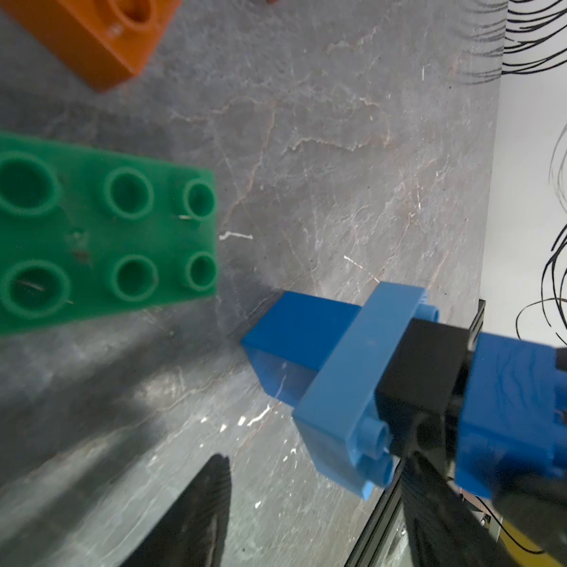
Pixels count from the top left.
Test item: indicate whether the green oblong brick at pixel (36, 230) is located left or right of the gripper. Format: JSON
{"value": "left"}

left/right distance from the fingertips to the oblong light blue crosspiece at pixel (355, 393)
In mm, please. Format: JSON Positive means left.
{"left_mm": -12}

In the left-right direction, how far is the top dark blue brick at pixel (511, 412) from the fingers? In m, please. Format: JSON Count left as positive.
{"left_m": -0.048}

